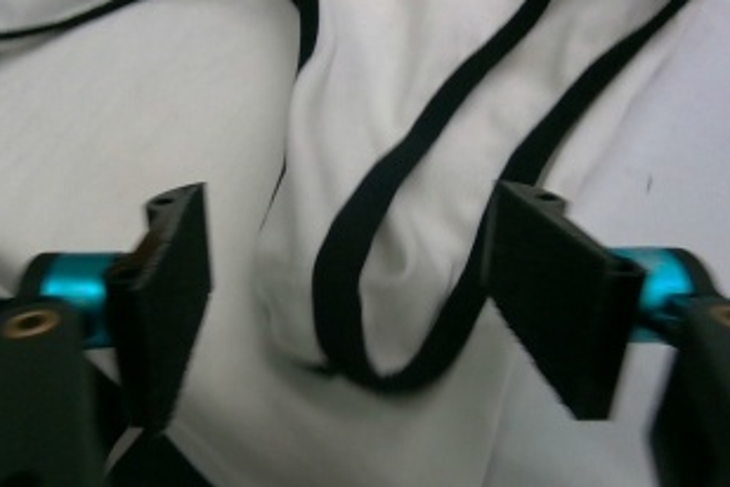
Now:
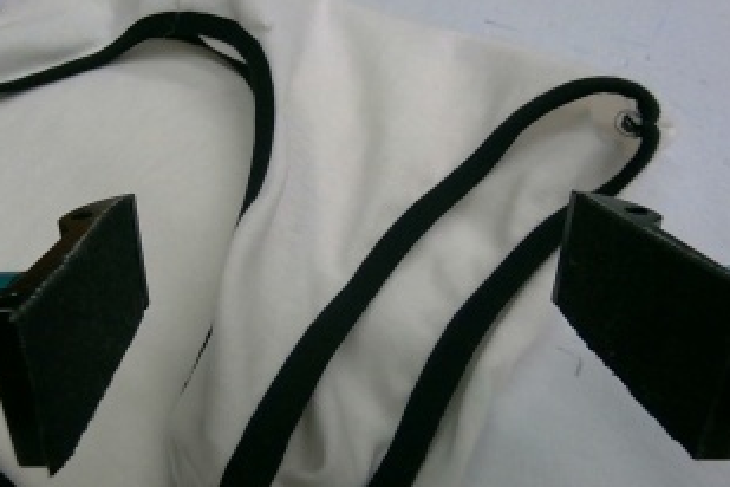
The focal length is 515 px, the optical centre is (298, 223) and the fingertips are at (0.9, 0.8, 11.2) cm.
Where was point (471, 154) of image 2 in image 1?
[515, 11]
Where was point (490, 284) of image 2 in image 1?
[547, 121]
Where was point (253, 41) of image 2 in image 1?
out of view
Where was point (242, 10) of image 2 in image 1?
out of view
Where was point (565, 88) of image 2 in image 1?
out of view
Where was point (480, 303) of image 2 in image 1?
[539, 139]
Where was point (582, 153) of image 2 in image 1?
out of view
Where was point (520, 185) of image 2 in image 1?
[570, 29]
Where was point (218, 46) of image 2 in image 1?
out of view
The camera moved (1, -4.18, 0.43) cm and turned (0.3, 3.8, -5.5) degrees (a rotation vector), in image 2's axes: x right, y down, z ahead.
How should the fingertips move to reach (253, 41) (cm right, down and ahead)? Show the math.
Match in image 1: out of view, so can't triangulate
Estimated depth ≈ 19.4 cm
Right of the camera = (x - centre x) * depth / focal length = (253 - 298) * 19.4 / 515 = -1.7 cm
Down from the camera = (y - centre y) * depth / focal length = (41 - 223) * 19.4 / 515 = -6.9 cm
Offset = (right, down, depth) - fingertips = (-1.7, -6.9, 19.4) - (0.9, 0.8, 11.2) = (-2.6, -7.7, 8.2) cm
Is that point where the fingertips would close? no
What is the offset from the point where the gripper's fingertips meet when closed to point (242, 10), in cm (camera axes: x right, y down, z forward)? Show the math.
Match in image 1: out of view, so can't triangulate
Estimated depth ≈ 20.0 cm
Right of the camera = (x - centre x) * depth / focal length = (242 - 298) * 20.0 / 515 = -2.2 cm
Down from the camera = (y - centre y) * depth / focal length = (10 - 223) * 20.0 / 515 = -8.3 cm
Offset = (right, down, depth) - fingertips = (-2.2, -8.3, 20.0) - (0.9, 0.8, 11.2) = (-3.1, -9.1, 8.8) cm
Is that point where the fingertips would close? no
